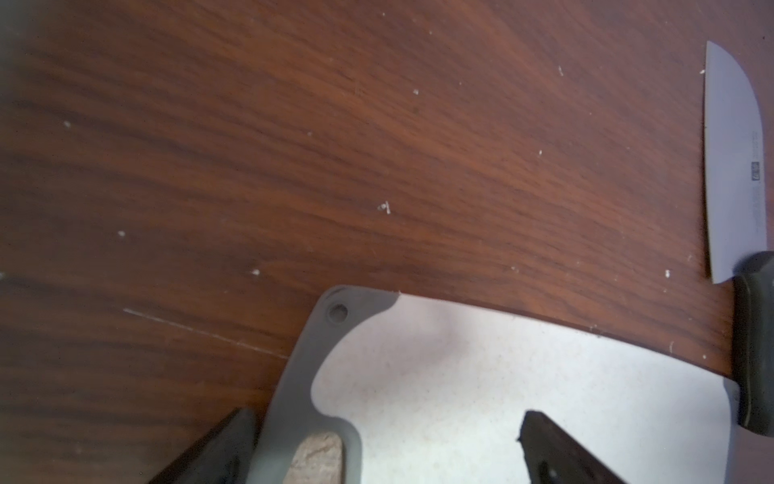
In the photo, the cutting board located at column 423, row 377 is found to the right of the gripper.
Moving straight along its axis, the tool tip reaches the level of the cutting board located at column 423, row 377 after 18 mm.
